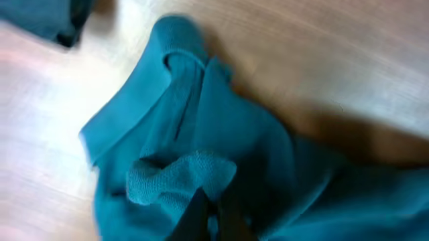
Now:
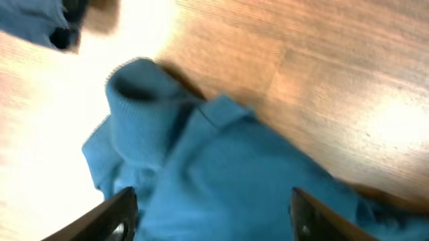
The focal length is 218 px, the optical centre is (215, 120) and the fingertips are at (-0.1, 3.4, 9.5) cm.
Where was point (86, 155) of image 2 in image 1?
[85, 138]
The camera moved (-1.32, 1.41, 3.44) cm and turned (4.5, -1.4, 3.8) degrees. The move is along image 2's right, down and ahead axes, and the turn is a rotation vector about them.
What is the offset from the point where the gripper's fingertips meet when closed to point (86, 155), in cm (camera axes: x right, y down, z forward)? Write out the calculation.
In image 1: (85, 138)
Lens distortion: small
Corrected for the turn = (85, 138) rotated by (-4.5, 1.4, -3.8) degrees = (93, 163)
Parallax in y = 163 − 155 = 8 px, too small to triangulate
Depth by eye ≈ 18.9 cm
Right of the camera = (x − centre x) × depth ÷ focal length = (86 − 215) × 18.9 ÷ 218 = -11.2 cm
Down from the camera = (y − centre y) × depth ÷ focal length = (155 − 120) × 18.9 ÷ 218 = 3.0 cm
Offset = (right, down, depth) − fingertips = (-11.2, 3.0, 18.9) − (-0.1, 3.4, 9.5) = (-11.1, -0.4, 9.4) cm
Would closing now pinch that exact spot? no
